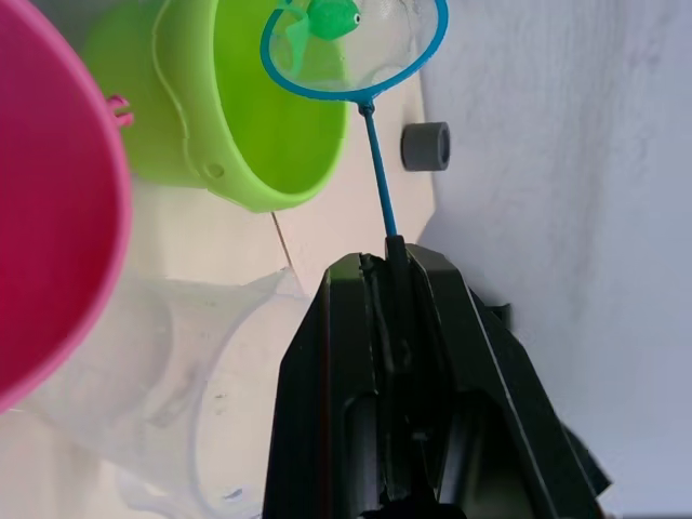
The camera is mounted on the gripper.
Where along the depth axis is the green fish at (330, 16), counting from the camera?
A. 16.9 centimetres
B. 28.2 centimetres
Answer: A. 16.9 centimetres
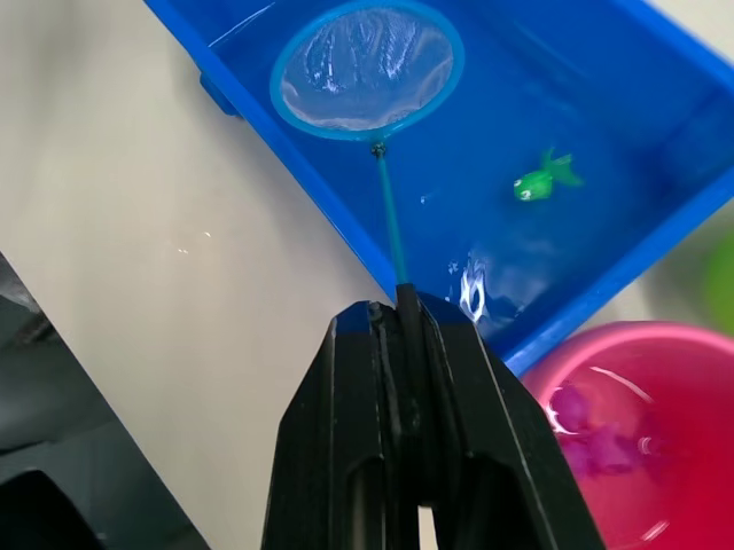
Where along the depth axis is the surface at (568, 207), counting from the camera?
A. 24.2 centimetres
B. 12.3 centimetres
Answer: A. 24.2 centimetres
